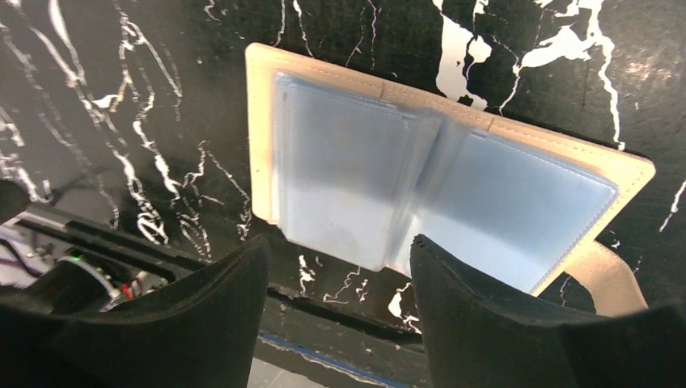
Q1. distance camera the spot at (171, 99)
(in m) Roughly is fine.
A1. Maybe 0.18 m.

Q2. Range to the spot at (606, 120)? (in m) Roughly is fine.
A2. 0.12 m from the camera.

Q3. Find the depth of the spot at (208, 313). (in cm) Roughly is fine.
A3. Its depth is about 8 cm.

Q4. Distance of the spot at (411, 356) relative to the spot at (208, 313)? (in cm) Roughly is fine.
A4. Somewhere around 22 cm.

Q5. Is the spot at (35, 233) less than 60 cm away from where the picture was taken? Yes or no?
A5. yes

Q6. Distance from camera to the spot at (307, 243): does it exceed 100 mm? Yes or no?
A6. yes

